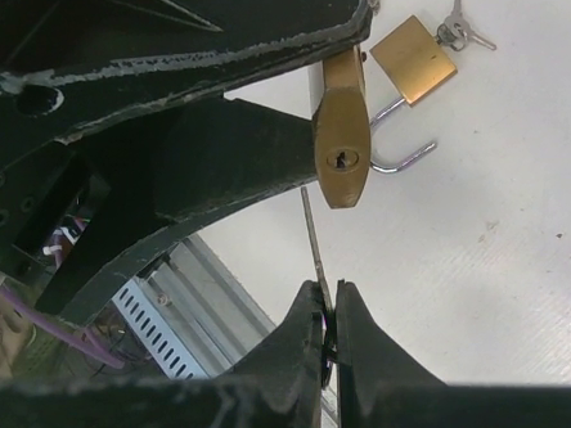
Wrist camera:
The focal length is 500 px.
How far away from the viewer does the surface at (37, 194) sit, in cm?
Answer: 16.6 cm
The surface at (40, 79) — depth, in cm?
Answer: 11.5 cm
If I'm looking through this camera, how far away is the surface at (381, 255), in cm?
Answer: 44.0 cm
